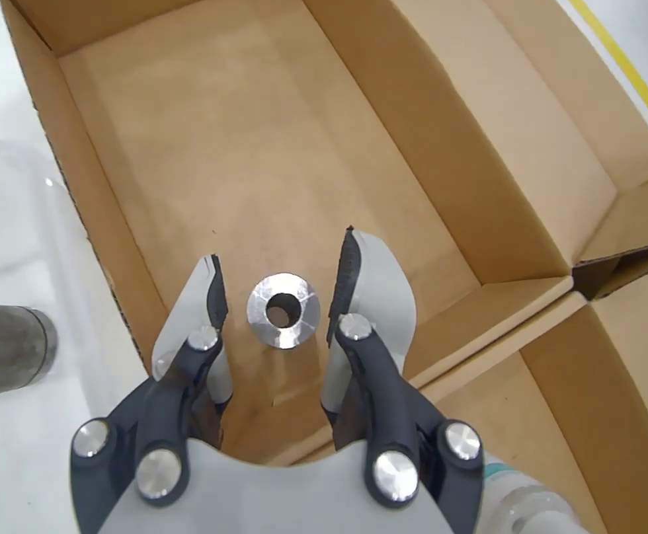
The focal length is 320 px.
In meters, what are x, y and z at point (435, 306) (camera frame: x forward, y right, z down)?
(0.223, 0.074, 0.026)

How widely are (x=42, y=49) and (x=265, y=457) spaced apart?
0.29 meters

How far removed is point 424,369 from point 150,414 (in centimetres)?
12.1

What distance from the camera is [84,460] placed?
0.06 metres

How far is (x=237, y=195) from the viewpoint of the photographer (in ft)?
0.69

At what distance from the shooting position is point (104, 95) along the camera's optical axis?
0.20 metres

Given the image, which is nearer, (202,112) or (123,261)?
(123,261)

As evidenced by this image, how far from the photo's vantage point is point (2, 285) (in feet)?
0.59

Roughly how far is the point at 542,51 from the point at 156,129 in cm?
35.3

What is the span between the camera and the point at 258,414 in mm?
192

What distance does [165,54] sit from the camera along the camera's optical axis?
0.22 meters

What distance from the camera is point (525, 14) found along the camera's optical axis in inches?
11.58

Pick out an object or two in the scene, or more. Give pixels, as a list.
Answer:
- small silver metal bushing (282,310)

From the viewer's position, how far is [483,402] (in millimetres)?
220

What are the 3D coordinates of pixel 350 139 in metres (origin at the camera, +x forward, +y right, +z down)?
(0.231, 0.018, -0.095)

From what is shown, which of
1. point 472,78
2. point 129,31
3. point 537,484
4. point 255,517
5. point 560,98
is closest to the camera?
point 255,517

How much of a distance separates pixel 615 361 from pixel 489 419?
0.271ft

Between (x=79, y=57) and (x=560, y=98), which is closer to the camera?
(x=79, y=57)
